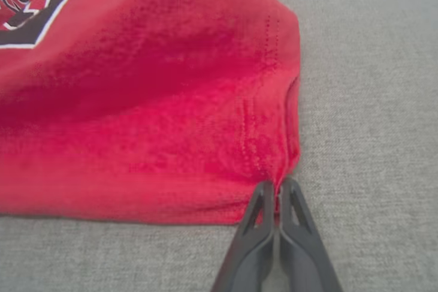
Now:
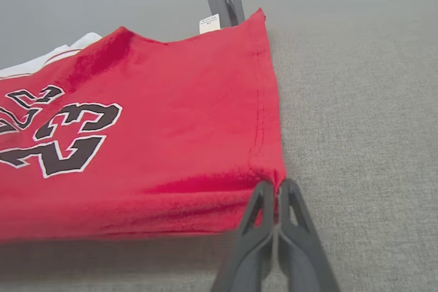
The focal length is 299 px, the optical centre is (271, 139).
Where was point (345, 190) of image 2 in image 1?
out of view
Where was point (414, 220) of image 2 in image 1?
out of view
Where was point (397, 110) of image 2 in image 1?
out of view
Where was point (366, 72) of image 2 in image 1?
out of view
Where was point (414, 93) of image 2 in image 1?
out of view
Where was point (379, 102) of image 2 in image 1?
out of view
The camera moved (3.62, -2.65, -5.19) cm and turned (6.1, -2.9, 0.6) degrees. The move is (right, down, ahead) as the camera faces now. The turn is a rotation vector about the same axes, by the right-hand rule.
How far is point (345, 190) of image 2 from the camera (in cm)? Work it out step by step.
Same point in image 1: out of view, so can't triangulate
Depth by eye ≈ 17.0 cm
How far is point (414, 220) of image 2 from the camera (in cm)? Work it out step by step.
Same point in image 1: out of view, so can't triangulate
Depth by eye ≈ 15.3 cm
